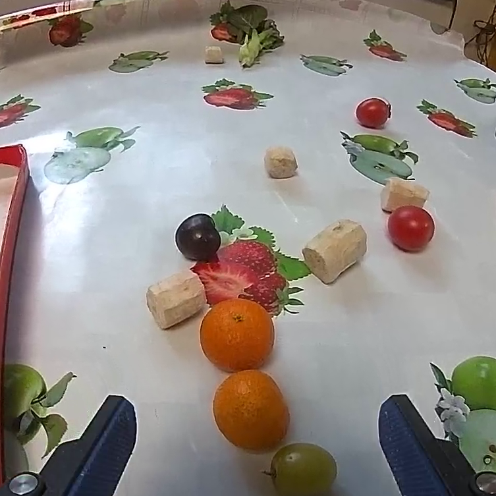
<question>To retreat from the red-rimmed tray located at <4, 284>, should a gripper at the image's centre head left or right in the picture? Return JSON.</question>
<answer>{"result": "right"}</answer>
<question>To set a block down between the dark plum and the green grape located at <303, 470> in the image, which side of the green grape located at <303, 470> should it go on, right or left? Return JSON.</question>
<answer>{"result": "left"}</answer>
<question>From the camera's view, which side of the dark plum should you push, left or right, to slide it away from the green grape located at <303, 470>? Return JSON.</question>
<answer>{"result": "right"}</answer>
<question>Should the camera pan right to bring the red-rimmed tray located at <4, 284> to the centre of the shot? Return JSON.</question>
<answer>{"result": "no"}</answer>
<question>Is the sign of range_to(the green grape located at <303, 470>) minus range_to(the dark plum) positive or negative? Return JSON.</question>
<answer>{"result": "negative"}</answer>
